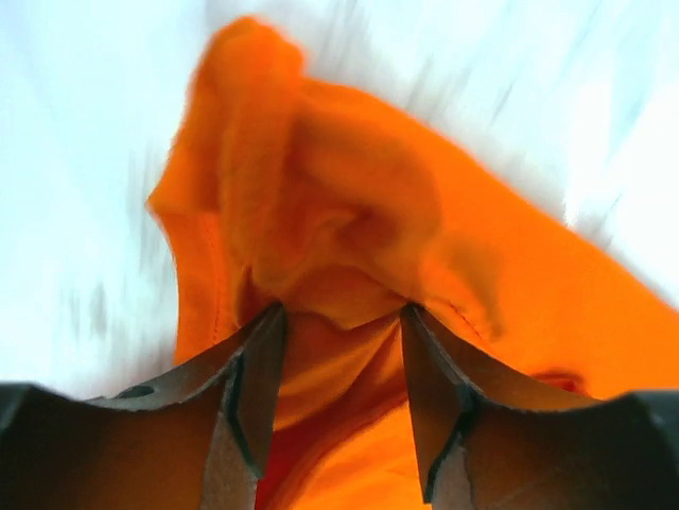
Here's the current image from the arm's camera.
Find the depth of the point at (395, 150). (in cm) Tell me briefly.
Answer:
The camera is separated from the point at (395, 150) by 12.1 centimetres.
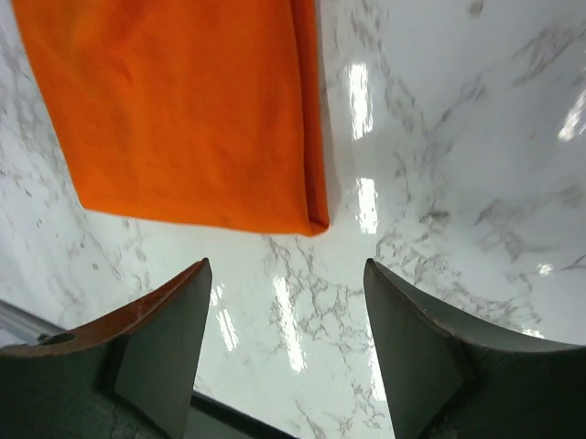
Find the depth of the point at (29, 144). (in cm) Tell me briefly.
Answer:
The camera is separated from the point at (29, 144) by 31.9 centimetres.
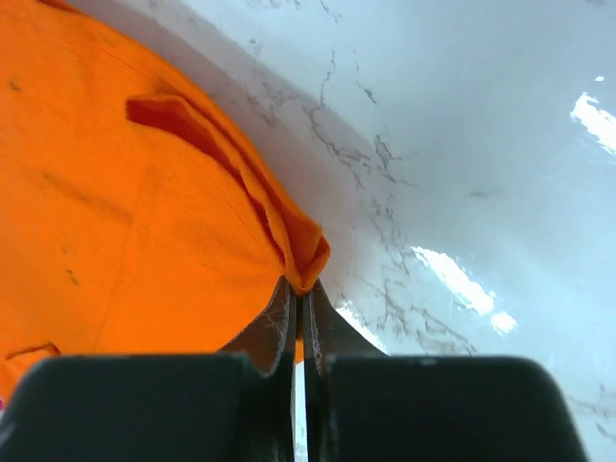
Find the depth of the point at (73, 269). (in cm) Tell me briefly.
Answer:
The camera is separated from the point at (73, 269) by 27.1 centimetres.
